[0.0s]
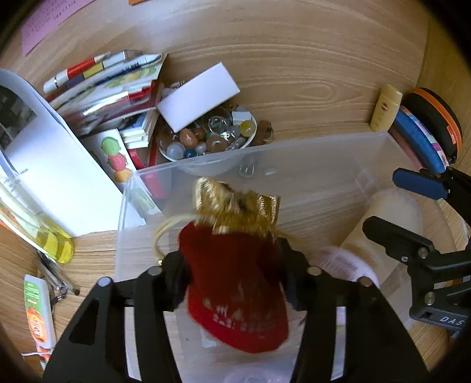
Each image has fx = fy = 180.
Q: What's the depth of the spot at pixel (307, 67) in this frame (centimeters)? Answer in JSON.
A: {"value_cm": 19.3}
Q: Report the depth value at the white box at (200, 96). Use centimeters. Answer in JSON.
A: {"value_cm": 14.1}
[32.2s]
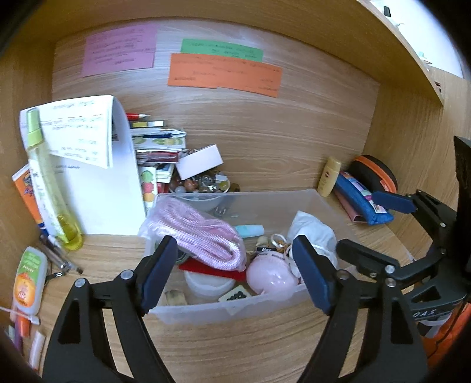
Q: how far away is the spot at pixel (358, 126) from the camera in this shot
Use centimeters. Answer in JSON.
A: {"value_cm": 39.1}
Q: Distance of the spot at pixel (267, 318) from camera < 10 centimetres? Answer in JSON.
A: {"value": false}
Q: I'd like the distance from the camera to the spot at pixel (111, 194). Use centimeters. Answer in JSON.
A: {"value_cm": 20.9}
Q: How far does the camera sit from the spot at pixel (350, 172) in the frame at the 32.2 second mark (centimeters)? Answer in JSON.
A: {"value_cm": 42.3}
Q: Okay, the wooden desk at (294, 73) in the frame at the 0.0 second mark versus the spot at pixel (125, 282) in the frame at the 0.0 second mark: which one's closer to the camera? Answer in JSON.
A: {"value": "spot at pixel (125, 282) in the frame at the 0.0 second mark"}
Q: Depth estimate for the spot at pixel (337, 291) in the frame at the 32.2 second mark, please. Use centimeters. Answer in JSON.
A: {"value_cm": 6.1}
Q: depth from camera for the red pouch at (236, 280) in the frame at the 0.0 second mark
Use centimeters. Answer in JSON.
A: {"value_cm": 8.1}
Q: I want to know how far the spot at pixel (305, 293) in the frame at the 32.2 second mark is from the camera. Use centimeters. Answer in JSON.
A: {"value_cm": 16.5}
